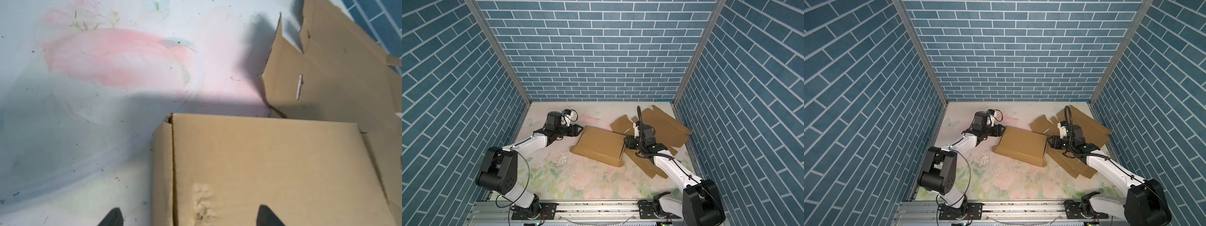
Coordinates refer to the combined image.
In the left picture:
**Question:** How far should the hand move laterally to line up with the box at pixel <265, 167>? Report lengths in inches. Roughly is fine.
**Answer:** right by 3 inches

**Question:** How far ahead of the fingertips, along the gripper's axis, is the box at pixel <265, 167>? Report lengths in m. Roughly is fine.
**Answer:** 0.08 meters

